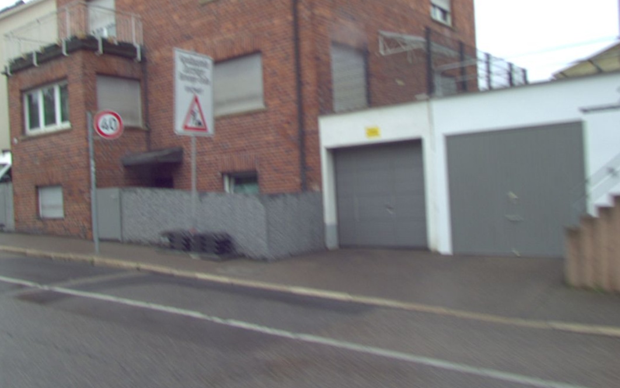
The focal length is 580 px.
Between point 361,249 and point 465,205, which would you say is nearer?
point 465,205

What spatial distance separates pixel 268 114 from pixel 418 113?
362cm

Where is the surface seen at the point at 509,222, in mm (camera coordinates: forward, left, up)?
(10444, -3388, -467)

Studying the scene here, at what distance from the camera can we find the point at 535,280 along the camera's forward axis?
843cm

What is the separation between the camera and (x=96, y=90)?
47.3 feet

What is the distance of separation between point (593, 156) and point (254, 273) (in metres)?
5.69

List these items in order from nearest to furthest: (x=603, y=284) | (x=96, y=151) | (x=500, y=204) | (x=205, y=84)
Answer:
(x=603, y=284) → (x=500, y=204) → (x=205, y=84) → (x=96, y=151)

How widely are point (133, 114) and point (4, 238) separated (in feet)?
15.6

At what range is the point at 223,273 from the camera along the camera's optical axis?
32.0 ft

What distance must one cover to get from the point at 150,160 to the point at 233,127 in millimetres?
2327

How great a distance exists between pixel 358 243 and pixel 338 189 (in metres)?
1.23

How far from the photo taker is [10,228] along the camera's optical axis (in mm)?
16456

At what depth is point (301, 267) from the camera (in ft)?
34.0

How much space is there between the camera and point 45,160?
50.1 feet

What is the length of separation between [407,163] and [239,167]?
163 inches

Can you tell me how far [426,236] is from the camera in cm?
1167

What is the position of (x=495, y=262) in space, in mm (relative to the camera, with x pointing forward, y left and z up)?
(9989, -3028, -1085)

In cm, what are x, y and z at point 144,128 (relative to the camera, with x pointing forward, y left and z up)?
(1565, 456, 176)

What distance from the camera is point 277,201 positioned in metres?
11.2

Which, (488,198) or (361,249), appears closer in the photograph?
(488,198)

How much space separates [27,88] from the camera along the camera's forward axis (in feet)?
52.1

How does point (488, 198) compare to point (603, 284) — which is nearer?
point (603, 284)

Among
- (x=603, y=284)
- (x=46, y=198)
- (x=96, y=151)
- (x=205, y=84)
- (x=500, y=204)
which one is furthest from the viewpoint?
(x=46, y=198)
